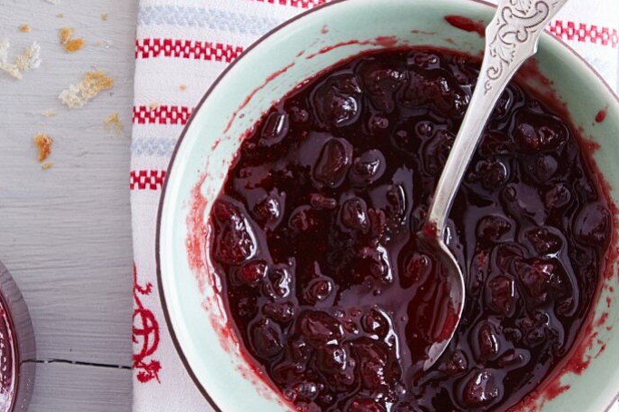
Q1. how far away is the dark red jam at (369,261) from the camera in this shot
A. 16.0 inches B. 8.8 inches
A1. A.

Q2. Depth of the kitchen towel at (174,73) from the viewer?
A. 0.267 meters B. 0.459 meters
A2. B.

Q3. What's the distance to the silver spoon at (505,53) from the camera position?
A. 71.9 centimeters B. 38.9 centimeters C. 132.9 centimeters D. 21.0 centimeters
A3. B.

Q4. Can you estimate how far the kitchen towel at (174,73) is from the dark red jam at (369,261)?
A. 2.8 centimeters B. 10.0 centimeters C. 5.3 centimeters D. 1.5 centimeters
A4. B.

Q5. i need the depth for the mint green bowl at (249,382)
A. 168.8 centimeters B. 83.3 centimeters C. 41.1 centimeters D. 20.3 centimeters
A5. C.

